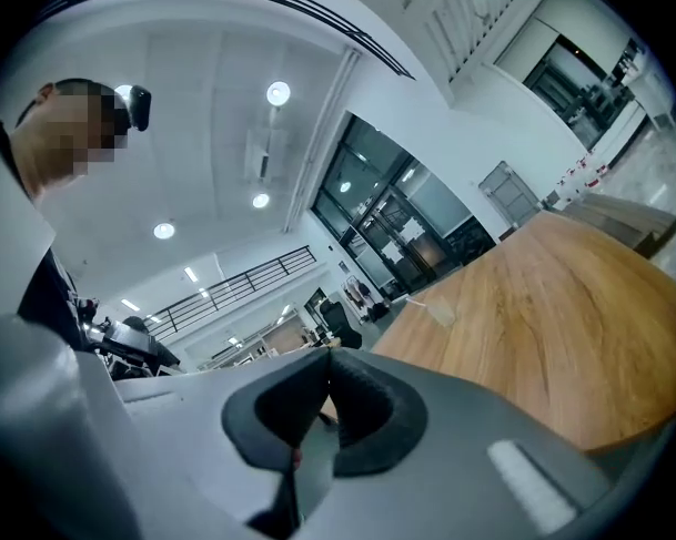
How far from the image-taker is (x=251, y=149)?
3.057m

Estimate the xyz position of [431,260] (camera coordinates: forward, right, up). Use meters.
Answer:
(3.427, 2.050, 0.216)

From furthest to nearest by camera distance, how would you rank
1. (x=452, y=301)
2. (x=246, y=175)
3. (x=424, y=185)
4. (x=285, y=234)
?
(x=285, y=234) > (x=246, y=175) > (x=424, y=185) > (x=452, y=301)

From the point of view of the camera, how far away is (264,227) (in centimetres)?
570.6

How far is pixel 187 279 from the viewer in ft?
15.222

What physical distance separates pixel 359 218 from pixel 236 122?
382.1 cm

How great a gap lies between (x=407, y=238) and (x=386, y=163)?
5.743ft

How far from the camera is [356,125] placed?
324.3 centimetres

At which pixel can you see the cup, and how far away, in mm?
[440, 315], 484 mm

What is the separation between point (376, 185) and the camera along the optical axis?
3596 millimetres

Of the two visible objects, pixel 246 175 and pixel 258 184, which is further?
pixel 258 184

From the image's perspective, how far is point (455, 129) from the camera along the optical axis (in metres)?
1.866

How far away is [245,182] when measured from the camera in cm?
406.4

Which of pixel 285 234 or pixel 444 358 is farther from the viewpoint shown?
pixel 285 234

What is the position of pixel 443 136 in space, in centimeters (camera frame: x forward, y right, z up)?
(206.2, 174.9, 218.3)

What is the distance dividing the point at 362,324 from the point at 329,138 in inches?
209.19

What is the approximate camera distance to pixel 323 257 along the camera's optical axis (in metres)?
5.682

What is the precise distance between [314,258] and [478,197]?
4.922 m
